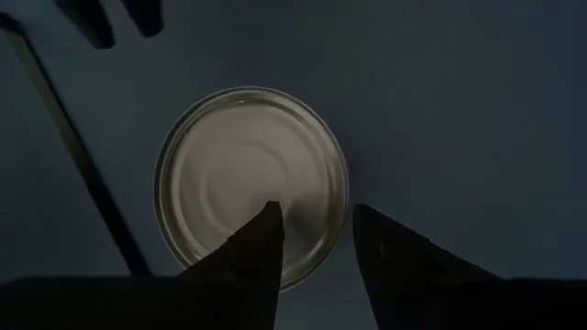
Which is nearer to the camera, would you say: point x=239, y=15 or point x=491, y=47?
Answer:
Point x=491, y=47
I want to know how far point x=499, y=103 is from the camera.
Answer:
12.9 centimeters
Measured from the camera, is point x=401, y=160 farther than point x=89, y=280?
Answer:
Yes
